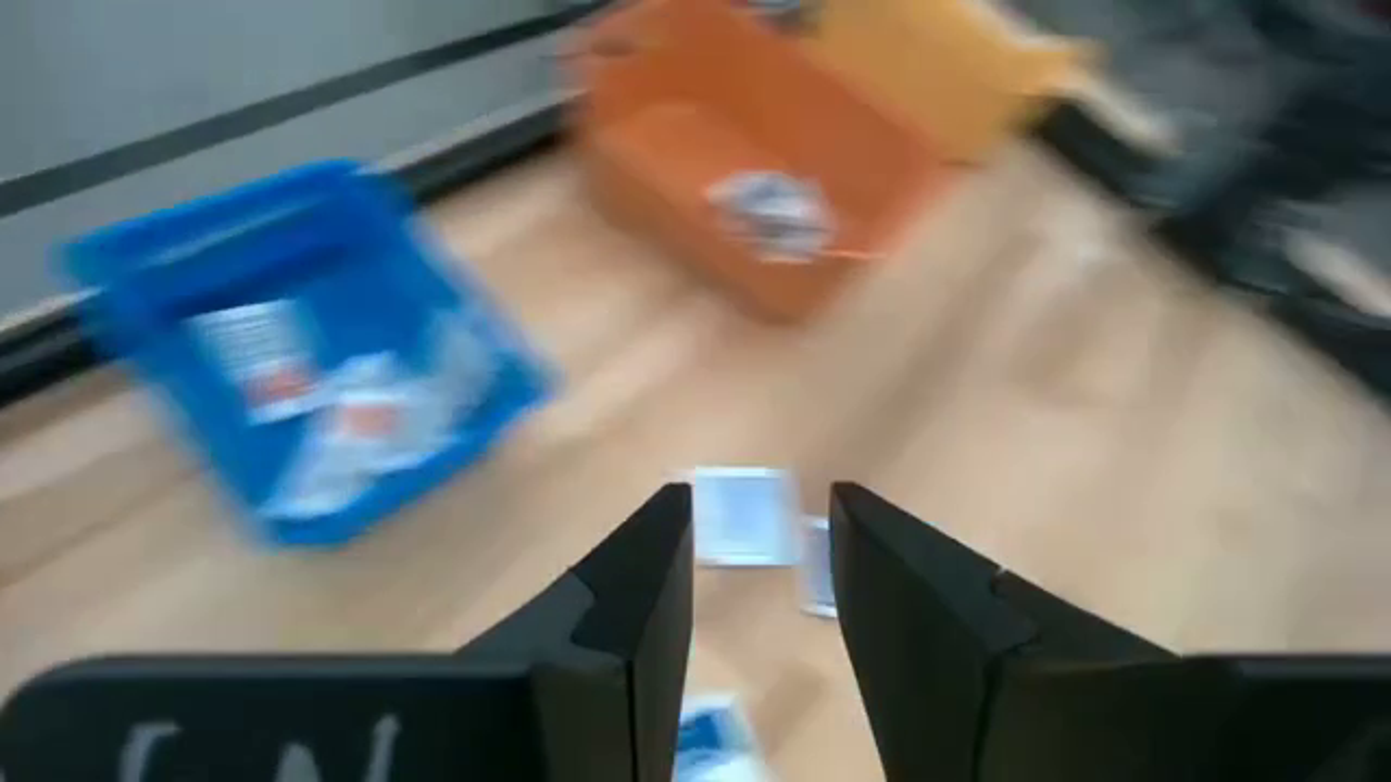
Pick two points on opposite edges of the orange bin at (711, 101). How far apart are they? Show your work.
Actual size: about 21.9 cm
Opposite edges: (579, 45), (887, 249)
Apparent size = sqrt((887 - 579)^2 + (249 - 45)^2) = 369 px
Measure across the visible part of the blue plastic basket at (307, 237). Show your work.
Actual size: about 11.7 cm
Opposite edges: (182, 427), (416, 233)
Apparent size = sqrt((416 - 182)^2 + (427 - 233)^2) = 304 px
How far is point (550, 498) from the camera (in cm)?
31.9
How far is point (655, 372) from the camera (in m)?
0.371
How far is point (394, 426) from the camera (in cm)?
30.6
